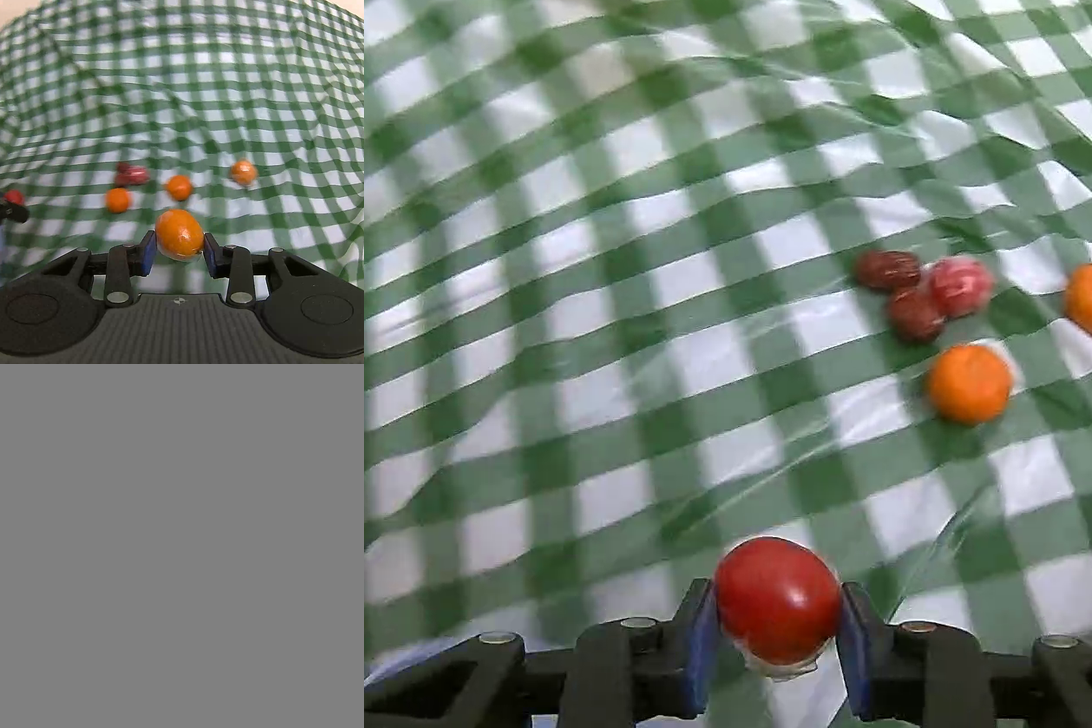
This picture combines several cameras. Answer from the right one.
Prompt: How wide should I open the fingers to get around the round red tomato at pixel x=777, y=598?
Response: 2.8 centimetres.

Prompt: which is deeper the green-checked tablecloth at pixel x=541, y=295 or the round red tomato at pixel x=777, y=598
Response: The green-checked tablecloth.

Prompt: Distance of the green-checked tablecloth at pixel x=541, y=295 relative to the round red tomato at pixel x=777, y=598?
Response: 27.5 centimetres.

